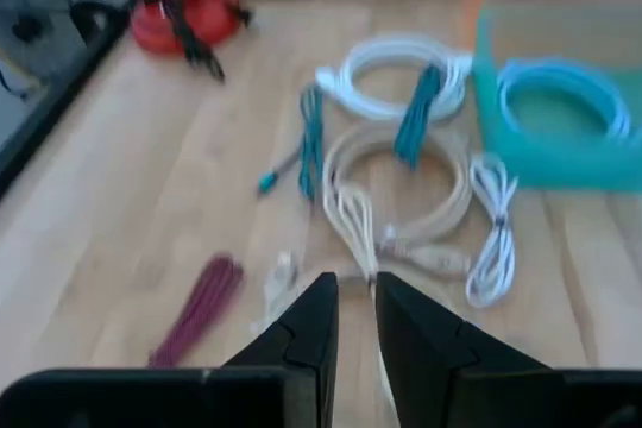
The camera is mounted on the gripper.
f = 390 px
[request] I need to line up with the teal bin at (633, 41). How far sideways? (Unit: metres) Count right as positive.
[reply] 0.296
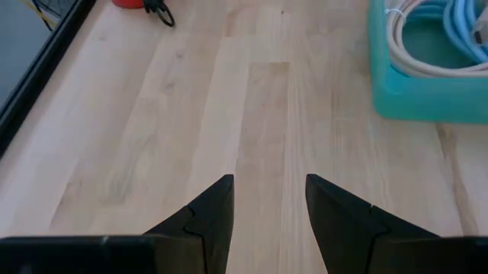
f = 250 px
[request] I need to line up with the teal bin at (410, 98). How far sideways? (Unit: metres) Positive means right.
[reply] 0.130
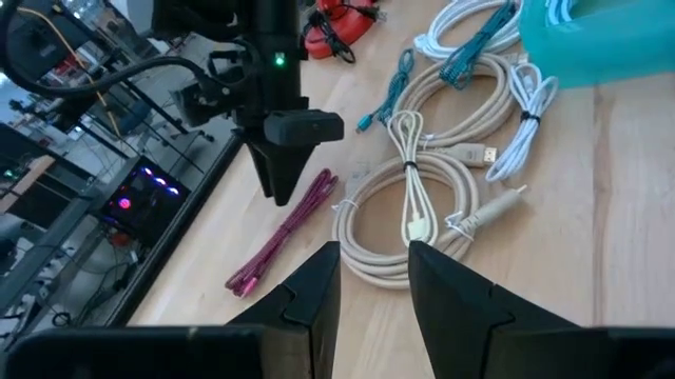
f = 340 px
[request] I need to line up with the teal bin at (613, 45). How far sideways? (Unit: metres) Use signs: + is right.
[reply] 0.191
